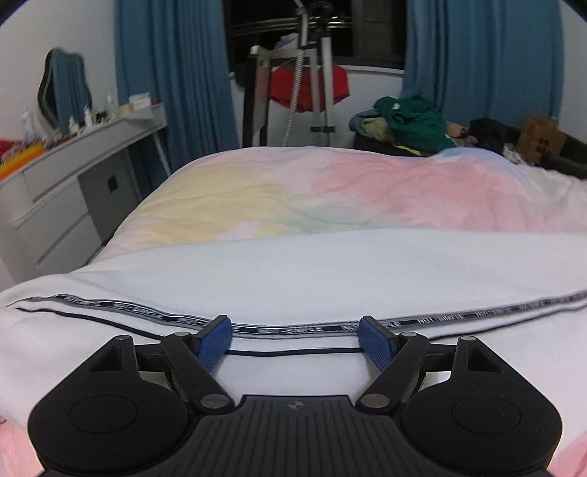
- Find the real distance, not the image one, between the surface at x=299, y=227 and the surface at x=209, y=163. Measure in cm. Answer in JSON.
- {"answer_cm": 28.6}
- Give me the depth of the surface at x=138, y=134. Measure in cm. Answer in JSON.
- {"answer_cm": 128.0}
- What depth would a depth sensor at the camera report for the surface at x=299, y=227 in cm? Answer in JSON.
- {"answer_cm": 35.0}
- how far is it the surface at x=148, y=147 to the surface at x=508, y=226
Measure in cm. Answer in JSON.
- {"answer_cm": 214.6}
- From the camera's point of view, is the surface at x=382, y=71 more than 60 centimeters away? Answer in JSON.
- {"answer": true}
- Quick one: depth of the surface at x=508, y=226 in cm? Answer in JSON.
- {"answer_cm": 32.0}
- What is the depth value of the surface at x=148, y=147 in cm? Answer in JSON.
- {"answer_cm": 170.9}
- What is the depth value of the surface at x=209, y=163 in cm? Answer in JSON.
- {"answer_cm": 51.2}
